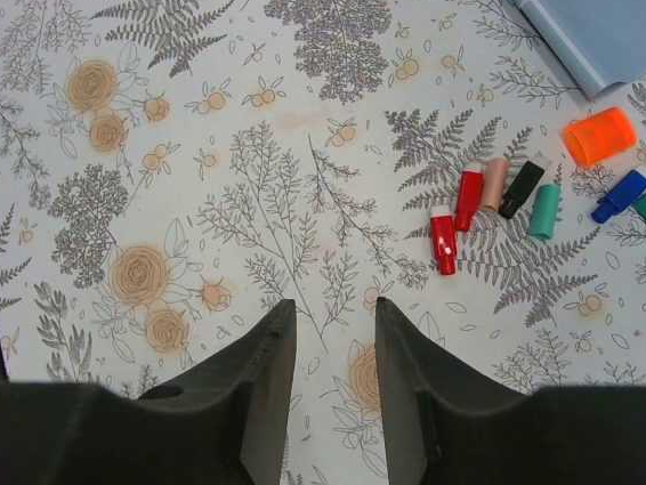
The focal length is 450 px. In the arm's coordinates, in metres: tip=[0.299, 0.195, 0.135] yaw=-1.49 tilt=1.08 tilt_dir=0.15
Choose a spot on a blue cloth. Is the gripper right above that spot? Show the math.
Blue cloth: pixel (611, 25)
Spot straight below the gripper: (362, 325)
Offset right in the image ≈ 0.155 m
Offset up in the image ≈ 0.181 m
Image right, in the arm's axes = (cos(yaw), sin(yaw)) = (cos(-1.49), sin(-1.49)) = (0.081, -0.997)
Image up, in the arm's axes = (-sin(yaw), cos(yaw)) = (0.997, 0.081)
Move = offset right * image right + offset up * image up = 0.155 * (0.081, -0.997) + 0.181 * (0.997, 0.081) = (0.193, -0.140) m
Goal = tip + move = (0.299, 0.195) + (0.193, -0.140) = (0.492, 0.055) m
Length of the move = sqrt(0.193^2 + (-0.140)^2) = 0.238 m
Lined up (within 0.02 m)? 0.238 >= 0.02, so no
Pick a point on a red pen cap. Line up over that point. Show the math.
Red pen cap: pixel (471, 178)
Spot straight below the gripper: (362, 325)
Offset right in the image ≈ 0.065 m
Offset up in the image ≈ 0.083 m
Image right, in the arm's axes = (cos(yaw), sin(yaw)) = (cos(-1.49), sin(-1.49)) = (0.081, -0.997)
Image up, in the arm's axes = (-sin(yaw), cos(yaw)) = (0.997, 0.081)
Move = offset right * image right + offset up * image up = 0.065 * (0.081, -0.997) + 0.083 * (0.997, 0.081) = (0.088, -0.058) m
Goal = tip + move = (0.299, 0.195) + (0.088, -0.058) = (0.387, 0.137) m
Length of the move = sqrt(0.088^2 + (-0.058)^2) = 0.105 m
Lined up already (within 0.02 m)? 0.105 >= 0.02, so no
